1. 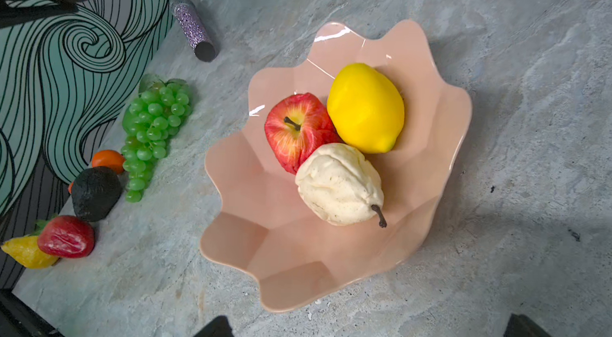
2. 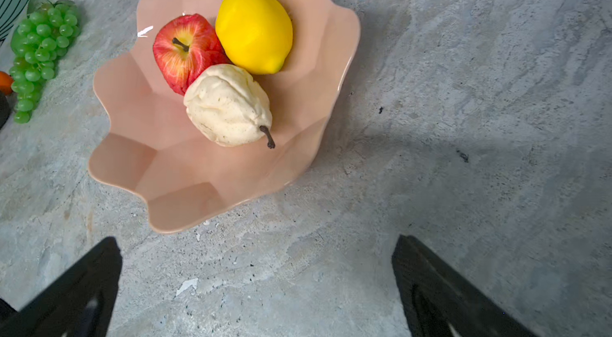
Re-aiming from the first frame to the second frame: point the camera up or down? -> down
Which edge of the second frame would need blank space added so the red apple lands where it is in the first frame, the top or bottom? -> top
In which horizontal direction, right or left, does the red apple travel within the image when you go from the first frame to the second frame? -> left
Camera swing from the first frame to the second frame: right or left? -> right
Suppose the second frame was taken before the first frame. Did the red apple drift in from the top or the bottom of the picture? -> the top
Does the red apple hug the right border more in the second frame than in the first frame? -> no
